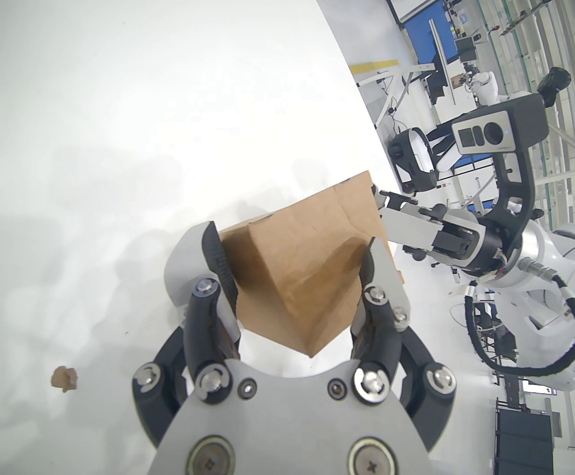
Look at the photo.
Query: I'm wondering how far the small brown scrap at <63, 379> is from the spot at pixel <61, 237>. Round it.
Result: around 0.07 m
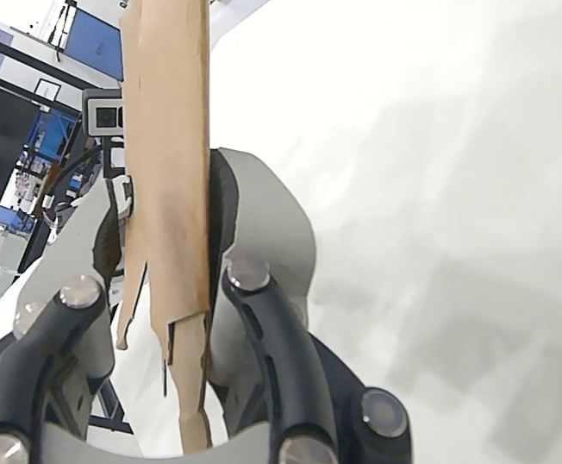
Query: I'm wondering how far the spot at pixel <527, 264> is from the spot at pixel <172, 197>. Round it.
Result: around 0.18 m
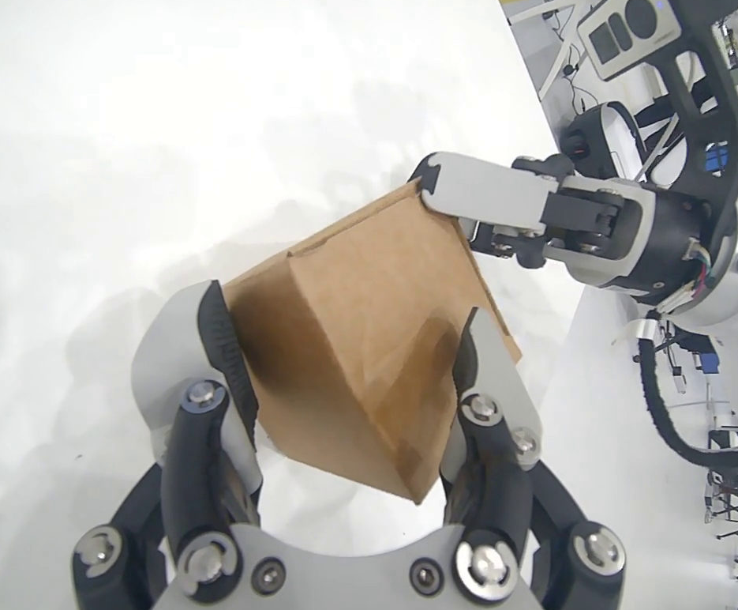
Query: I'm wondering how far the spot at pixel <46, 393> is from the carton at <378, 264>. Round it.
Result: around 0.12 m
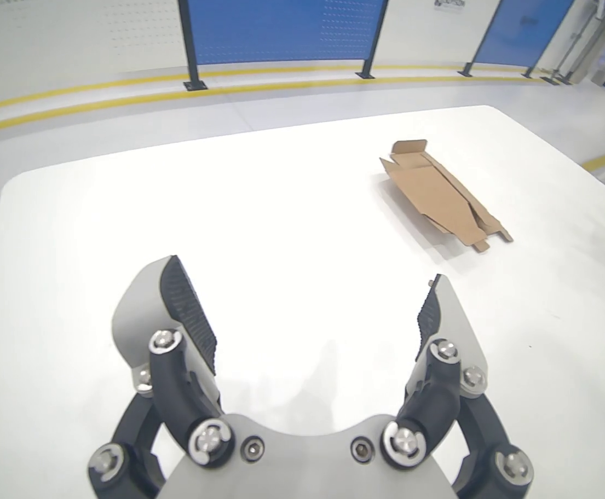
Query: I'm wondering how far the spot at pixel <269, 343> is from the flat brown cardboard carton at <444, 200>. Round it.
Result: around 0.27 m
